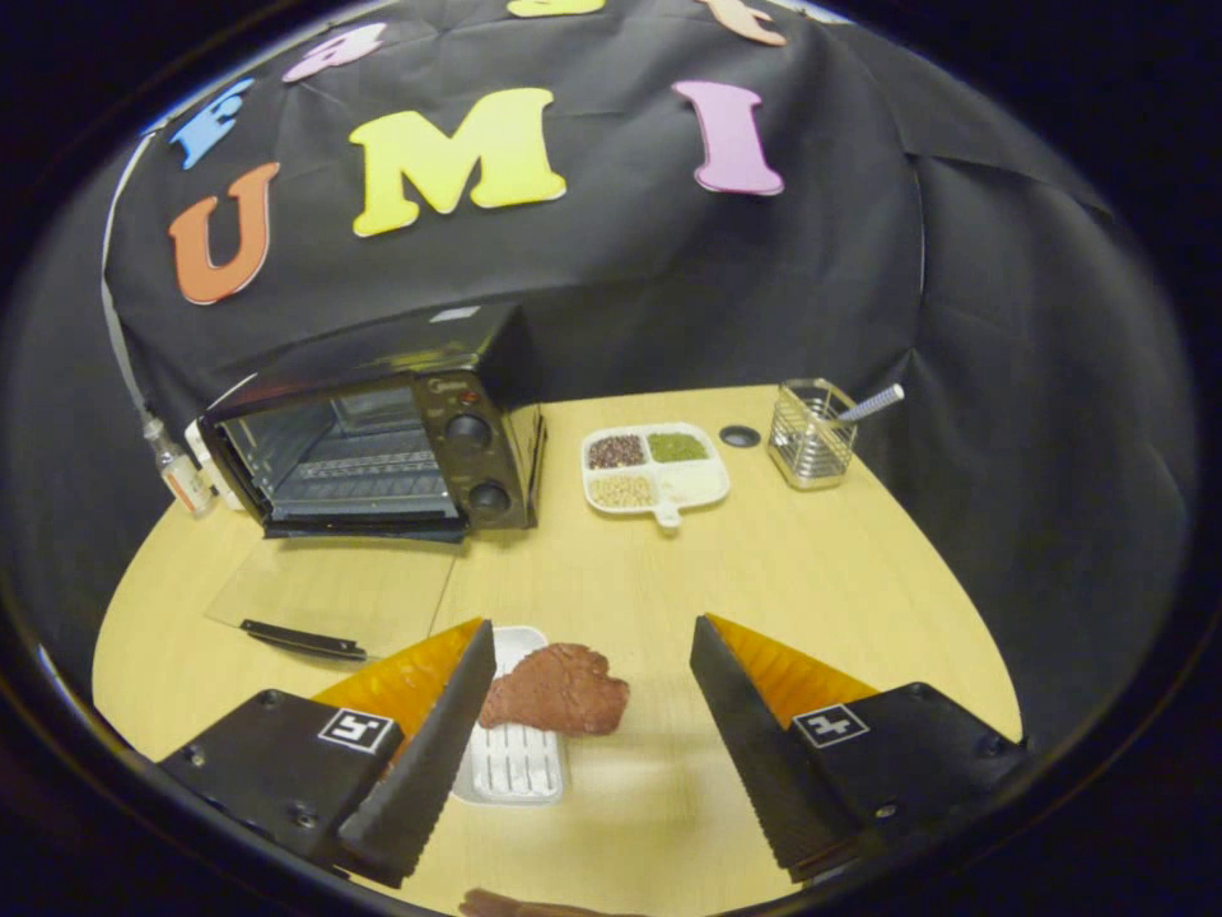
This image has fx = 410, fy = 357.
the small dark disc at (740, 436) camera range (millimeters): 507
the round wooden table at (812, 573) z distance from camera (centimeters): 32.2
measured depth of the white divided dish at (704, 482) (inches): 16.9
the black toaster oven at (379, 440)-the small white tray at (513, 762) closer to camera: small white tray
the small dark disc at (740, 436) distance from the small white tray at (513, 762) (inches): 18.7
